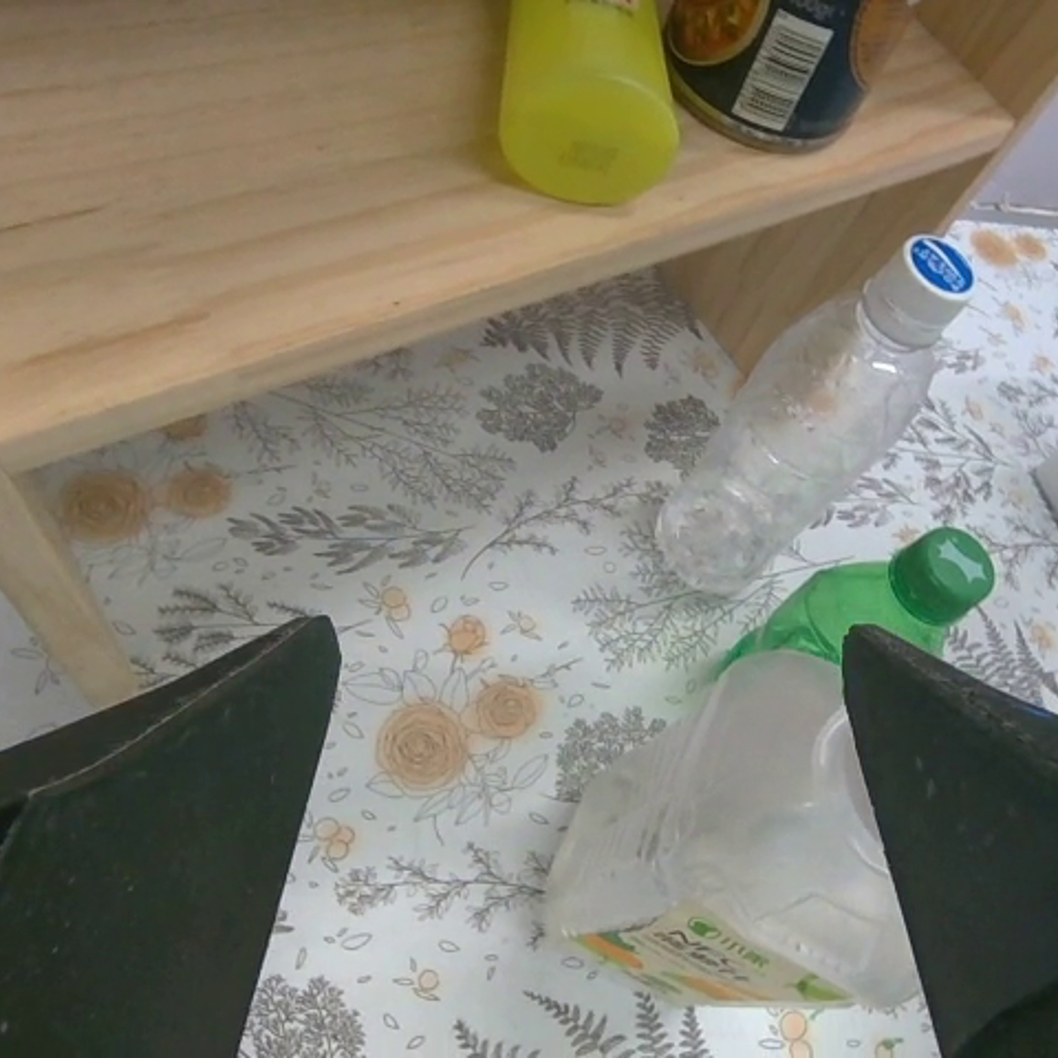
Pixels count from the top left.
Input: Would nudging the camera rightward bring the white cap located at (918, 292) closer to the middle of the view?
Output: Yes.
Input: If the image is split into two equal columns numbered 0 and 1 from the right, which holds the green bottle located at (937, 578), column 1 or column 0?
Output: Column 0.
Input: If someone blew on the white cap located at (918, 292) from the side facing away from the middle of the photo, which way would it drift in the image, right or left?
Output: Left.
